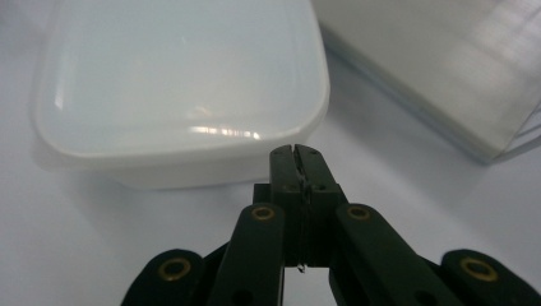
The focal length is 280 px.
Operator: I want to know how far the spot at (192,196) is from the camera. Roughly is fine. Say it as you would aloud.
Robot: Sixteen centimetres.
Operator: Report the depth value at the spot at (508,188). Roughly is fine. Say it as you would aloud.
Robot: Seventeen centimetres.
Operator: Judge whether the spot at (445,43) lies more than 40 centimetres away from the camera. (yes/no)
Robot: No.
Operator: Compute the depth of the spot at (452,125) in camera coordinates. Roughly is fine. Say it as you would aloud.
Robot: Seventeen centimetres.
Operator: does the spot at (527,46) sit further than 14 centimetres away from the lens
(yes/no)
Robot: Yes.
